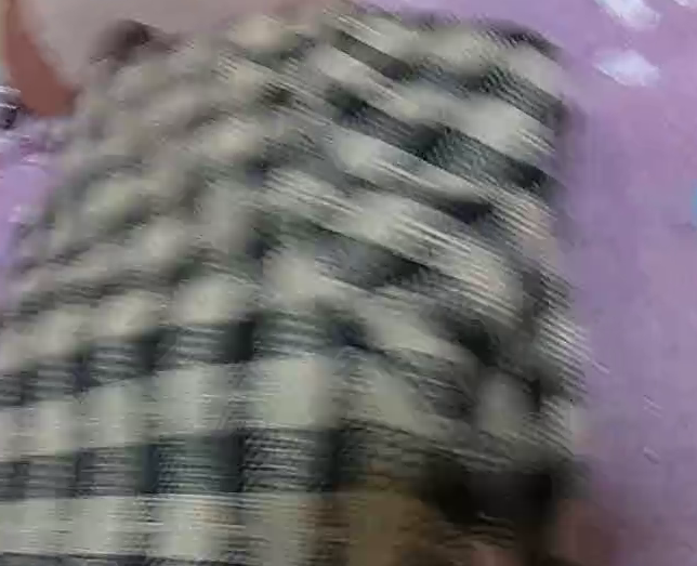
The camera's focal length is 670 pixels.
**Question:** what depth is the spot seen at [263, 374] at
**Answer:** 135 mm.

**Question:** Please determine whether the point at [682, 118] is closer to the camera than the point at [630, 392].
**Answer:** No.

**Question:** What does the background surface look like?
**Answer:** Light purple with whitish patches

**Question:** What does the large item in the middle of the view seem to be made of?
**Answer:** It seems to be made of woven fabric, though the blur makes it hard to be certain.

**Question:** At what distance from the camera does the point at [468, 199] appear?
**Answer:** 148 mm.

**Question:** Taking 1000 mm as the threshold, is the point at [58, 49] beyond it from the camera?
**Answer:** No.

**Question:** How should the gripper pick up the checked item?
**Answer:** Pinch a fold or edge of it firmly and lift slowly, since it looks soft and may droop or slip.

